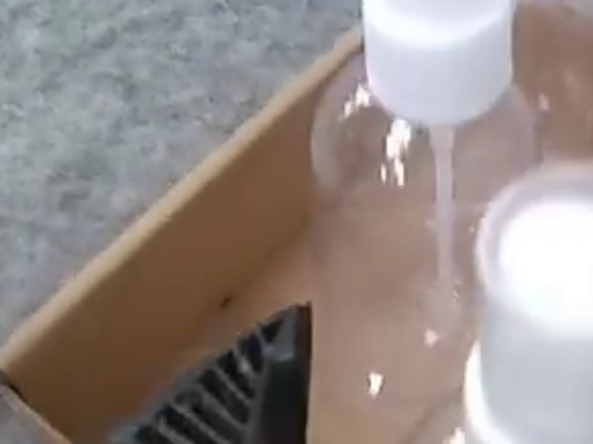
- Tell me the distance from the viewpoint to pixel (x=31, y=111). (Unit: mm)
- 327 millimetres
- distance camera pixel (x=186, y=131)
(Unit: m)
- 0.322 metres
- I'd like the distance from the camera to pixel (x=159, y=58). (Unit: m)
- 0.344 metres
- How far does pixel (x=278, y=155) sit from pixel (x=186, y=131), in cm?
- 7.4 centimetres
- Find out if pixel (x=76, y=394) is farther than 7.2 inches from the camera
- yes
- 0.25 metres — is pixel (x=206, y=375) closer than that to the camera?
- yes
